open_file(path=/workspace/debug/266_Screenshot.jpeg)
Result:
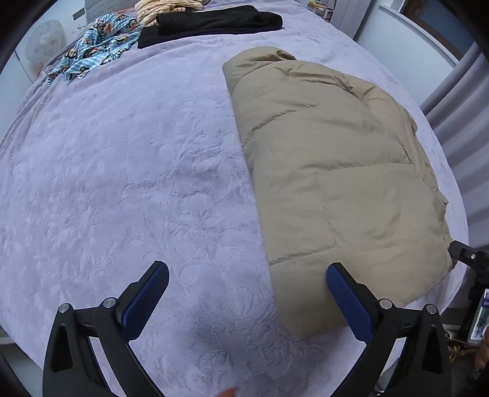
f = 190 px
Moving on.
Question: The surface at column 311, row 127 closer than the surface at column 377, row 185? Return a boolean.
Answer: False

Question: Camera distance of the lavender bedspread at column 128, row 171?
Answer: 24.0 cm.

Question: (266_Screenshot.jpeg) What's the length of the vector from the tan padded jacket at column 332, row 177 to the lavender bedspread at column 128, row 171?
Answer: 26.8 cm.

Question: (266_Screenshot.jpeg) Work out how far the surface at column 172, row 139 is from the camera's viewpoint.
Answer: 25.8 cm.

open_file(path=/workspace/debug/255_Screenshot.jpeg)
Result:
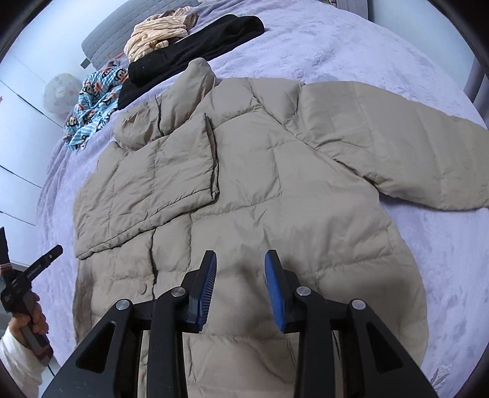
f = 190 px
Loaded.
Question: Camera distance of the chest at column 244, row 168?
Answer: 18.6 cm.

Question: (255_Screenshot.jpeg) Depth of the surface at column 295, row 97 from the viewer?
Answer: 19.2 cm.

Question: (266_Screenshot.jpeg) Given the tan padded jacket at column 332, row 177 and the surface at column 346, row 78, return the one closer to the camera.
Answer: The tan padded jacket at column 332, row 177.

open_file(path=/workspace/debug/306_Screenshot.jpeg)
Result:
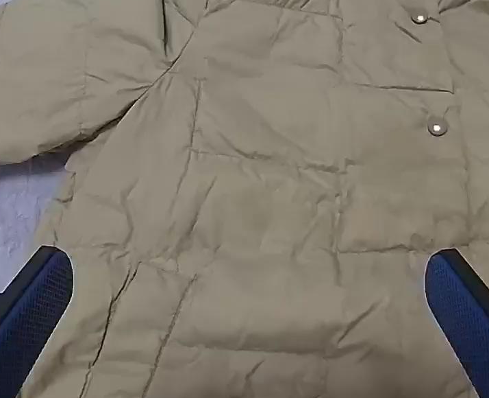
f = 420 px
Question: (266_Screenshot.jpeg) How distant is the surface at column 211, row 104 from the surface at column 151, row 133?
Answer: 11.3 cm.

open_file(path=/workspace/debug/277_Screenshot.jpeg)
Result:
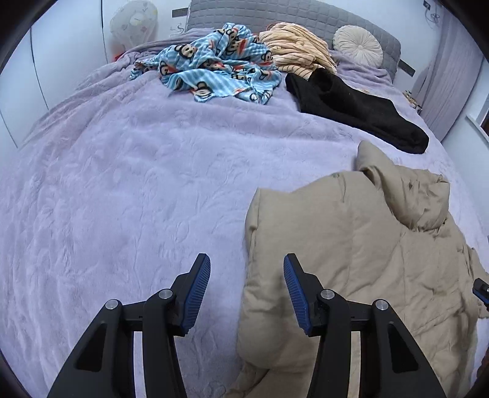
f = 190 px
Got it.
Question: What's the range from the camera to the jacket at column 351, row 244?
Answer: 16.2 cm.

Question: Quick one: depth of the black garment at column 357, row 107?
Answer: 36.7 cm.

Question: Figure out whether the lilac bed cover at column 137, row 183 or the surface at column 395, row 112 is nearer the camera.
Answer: The lilac bed cover at column 137, row 183.

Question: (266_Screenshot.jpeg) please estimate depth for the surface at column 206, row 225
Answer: 21.8 cm.

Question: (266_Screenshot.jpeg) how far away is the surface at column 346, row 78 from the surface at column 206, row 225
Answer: 26.7 cm.

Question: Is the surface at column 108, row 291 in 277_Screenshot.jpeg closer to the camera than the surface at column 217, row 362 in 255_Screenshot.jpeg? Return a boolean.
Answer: False

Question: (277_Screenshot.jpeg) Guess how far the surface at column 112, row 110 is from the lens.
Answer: 32.7 cm.

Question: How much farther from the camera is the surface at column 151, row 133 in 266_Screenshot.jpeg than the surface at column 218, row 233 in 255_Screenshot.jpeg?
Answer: 9.0 cm.

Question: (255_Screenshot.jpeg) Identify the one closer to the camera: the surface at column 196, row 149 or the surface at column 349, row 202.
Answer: The surface at column 349, row 202.

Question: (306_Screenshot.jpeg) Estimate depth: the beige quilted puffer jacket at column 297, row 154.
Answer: 27.2 cm.

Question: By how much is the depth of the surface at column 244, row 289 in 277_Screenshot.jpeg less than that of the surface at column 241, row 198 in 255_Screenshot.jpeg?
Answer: 3.2 cm.

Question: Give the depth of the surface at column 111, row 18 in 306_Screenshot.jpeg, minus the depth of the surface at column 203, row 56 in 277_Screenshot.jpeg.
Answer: -6.5 cm.

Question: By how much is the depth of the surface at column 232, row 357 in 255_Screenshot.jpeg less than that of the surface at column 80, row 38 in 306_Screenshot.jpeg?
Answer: 17.6 cm.

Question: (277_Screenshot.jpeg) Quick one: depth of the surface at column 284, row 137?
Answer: 30.7 cm.

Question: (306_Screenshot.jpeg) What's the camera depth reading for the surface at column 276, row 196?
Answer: 26.4 cm.

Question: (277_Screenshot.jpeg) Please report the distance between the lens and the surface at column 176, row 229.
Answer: 19.3 cm.

